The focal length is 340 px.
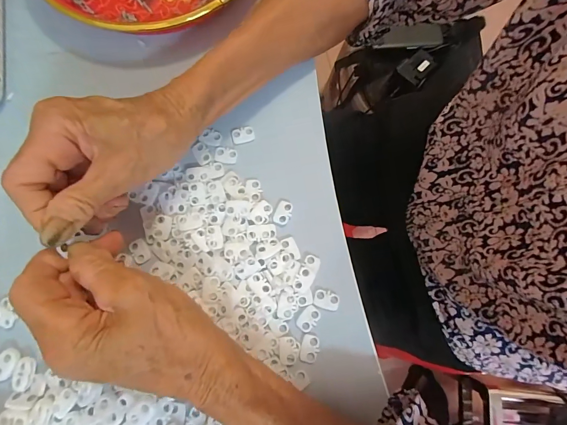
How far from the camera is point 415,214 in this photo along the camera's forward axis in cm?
36.8

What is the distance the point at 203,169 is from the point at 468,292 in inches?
10.60

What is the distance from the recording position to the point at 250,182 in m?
0.267

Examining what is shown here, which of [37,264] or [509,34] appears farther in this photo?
[509,34]

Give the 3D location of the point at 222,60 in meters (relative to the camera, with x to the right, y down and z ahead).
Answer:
(-0.041, -0.102, 0.229)

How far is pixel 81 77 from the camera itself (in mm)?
296

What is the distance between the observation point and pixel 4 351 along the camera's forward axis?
242 millimetres

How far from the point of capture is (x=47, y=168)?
19.4cm

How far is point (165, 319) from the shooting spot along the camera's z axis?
0.177 meters

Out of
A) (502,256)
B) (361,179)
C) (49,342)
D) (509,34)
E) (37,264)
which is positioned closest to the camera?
(49,342)

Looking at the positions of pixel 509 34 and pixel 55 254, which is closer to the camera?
pixel 55 254

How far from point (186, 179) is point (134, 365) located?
5.59 inches

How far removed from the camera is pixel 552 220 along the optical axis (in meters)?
0.240

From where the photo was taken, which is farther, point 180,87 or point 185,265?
point 185,265

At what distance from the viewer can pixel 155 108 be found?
0.688 ft

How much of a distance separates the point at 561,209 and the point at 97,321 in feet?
0.967

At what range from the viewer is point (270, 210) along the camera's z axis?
26.0 centimetres

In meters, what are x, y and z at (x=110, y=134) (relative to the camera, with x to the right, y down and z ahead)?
(-0.100, -0.045, 0.197)

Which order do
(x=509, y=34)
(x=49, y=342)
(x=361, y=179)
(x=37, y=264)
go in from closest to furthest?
(x=49, y=342) → (x=37, y=264) → (x=509, y=34) → (x=361, y=179)

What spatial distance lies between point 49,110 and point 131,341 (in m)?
0.134

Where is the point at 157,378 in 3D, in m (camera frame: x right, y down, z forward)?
(-0.063, 0.083, 0.170)

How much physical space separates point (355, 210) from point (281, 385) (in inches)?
13.94

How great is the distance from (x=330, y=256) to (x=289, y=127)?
4.34 inches
